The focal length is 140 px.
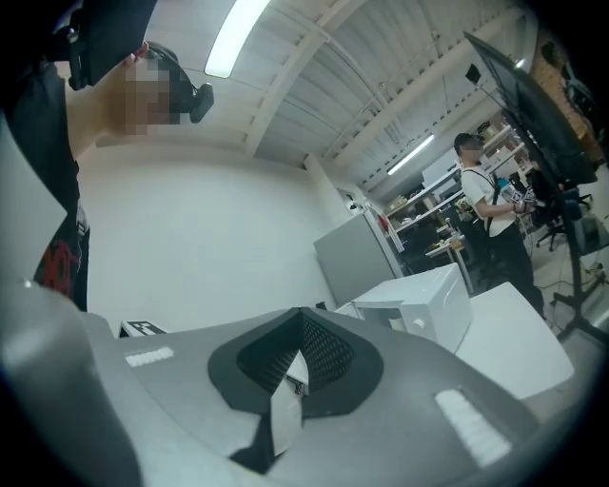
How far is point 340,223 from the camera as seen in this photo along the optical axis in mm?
1765

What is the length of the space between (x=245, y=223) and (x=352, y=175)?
117.20 inches

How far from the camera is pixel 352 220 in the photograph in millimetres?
1046

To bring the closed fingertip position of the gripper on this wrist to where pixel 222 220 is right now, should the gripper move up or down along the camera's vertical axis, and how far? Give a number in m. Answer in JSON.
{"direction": "up", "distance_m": 0.201}

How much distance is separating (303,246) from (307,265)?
0.19 meters

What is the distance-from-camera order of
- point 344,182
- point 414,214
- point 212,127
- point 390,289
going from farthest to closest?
point 414,214
point 344,182
point 212,127
point 390,289

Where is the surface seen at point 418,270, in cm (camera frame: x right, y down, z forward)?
(183.8, 51.3, 193.2)

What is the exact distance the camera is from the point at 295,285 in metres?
1.12

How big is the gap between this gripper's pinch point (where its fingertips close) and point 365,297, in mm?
684

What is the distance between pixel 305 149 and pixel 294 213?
1.25 meters

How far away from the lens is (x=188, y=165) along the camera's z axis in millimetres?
1089

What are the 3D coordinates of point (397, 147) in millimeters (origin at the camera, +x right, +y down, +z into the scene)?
(2131, -2079, 2622)

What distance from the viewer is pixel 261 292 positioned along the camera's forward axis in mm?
954

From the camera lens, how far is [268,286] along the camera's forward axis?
1.00 meters

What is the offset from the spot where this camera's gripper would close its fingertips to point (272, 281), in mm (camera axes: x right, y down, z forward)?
(-229, 266, 938)

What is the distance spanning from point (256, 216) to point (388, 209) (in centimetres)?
325.4

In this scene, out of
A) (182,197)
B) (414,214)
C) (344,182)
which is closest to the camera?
(182,197)

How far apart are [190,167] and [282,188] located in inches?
39.27

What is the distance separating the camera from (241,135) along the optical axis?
1495mm

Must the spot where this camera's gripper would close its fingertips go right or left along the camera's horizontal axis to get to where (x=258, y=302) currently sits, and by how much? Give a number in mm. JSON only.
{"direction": "left", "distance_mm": 303}

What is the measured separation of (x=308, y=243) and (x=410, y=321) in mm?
1144

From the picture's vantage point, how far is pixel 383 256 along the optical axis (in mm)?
899

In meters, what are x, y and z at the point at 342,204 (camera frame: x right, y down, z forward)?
(0.481, -0.428, 1.757)

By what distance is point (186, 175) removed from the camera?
1.03m

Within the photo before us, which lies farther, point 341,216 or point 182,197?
point 341,216

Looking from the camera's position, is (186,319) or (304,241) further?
(304,241)
